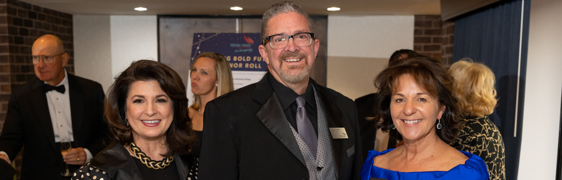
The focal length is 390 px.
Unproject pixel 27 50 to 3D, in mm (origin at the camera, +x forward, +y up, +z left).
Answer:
(4719, 474, 3049)

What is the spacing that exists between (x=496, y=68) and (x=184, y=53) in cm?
427

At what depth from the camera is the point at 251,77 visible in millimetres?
5715

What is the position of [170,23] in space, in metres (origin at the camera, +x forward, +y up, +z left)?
(6.09, 1.03, 1.71)

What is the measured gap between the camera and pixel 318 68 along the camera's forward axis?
6.08 meters

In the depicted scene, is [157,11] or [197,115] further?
[157,11]

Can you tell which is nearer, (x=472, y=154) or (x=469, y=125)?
(x=472, y=154)

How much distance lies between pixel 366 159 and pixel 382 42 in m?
4.28

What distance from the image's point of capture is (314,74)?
6.11 metres

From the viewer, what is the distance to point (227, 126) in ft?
5.42

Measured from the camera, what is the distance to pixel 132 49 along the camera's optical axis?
239 inches

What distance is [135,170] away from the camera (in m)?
1.76

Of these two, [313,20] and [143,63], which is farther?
[313,20]

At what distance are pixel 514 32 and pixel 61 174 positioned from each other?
13.5ft

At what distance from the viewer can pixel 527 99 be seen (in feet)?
11.6

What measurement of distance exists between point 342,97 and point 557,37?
2.27 meters

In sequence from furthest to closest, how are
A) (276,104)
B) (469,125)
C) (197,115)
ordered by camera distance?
(197,115) > (469,125) > (276,104)

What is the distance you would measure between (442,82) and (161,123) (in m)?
1.28

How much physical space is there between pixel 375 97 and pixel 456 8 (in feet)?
10.5

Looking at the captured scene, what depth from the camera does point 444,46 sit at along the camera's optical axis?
5.54 meters

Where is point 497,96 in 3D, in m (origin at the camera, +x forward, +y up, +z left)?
(3.83, -0.06, -2.11)

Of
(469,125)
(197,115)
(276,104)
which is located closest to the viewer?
(276,104)

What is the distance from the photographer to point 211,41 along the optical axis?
19.1 feet
